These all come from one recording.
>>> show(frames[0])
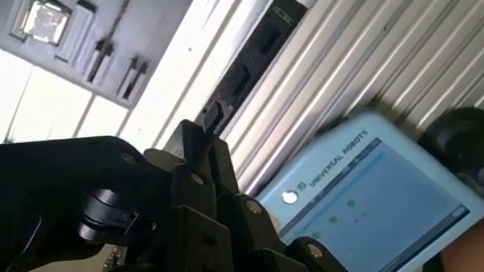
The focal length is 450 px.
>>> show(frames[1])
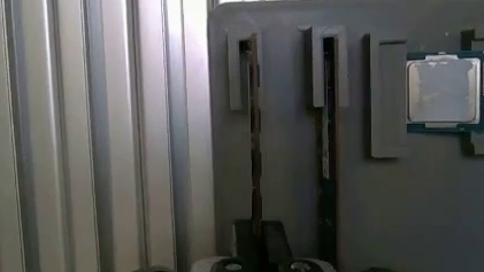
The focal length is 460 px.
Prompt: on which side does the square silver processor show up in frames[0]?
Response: Left

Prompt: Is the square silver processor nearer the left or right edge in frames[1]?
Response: Right

